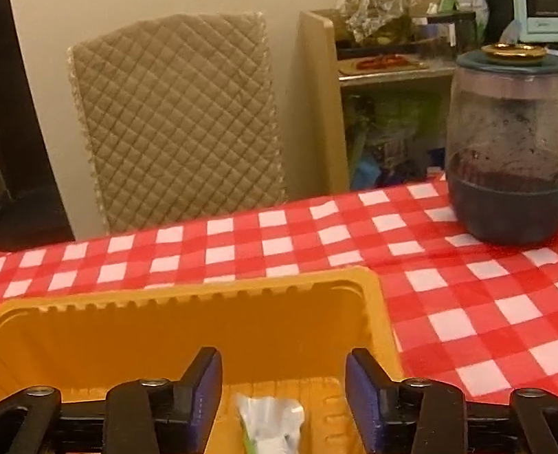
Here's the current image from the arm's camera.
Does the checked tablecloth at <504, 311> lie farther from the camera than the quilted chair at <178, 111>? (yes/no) no
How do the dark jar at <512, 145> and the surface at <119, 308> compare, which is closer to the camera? surface at <119, 308>
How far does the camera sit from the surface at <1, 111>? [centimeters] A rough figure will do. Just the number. 281
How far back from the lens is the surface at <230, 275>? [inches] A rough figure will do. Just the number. 18
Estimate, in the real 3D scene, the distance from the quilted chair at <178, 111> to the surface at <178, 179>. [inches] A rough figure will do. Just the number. 6
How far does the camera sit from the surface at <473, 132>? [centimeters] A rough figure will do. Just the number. 40
